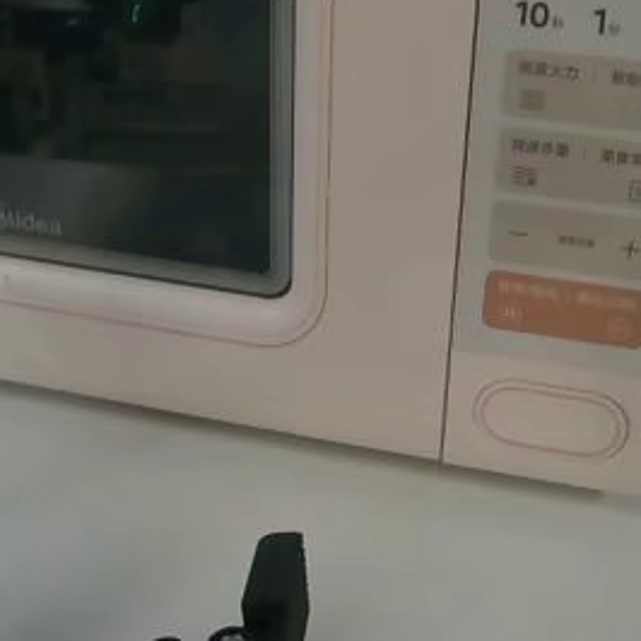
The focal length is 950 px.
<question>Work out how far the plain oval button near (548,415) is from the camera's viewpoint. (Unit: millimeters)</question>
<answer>356 millimeters</answer>
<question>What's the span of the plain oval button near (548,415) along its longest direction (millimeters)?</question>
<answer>57 millimeters</answer>
